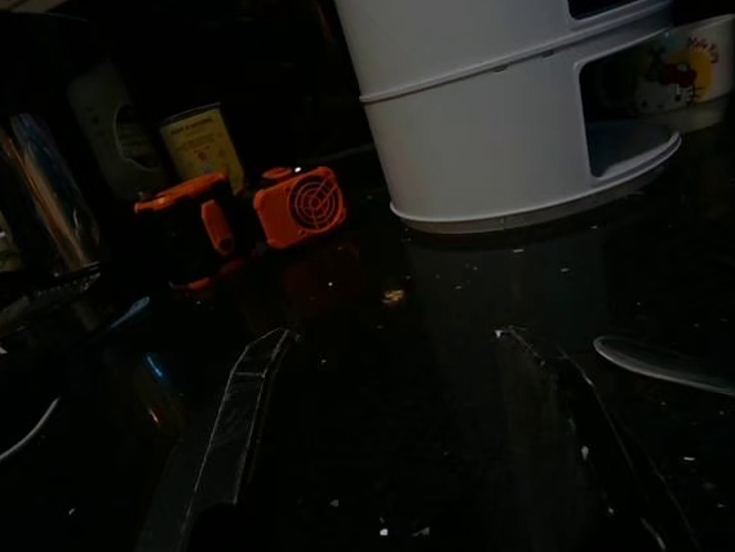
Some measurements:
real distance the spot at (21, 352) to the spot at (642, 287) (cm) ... 38.5
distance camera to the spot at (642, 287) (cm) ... 24.5
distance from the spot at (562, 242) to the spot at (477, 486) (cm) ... 19.4
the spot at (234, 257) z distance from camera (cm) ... 47.2
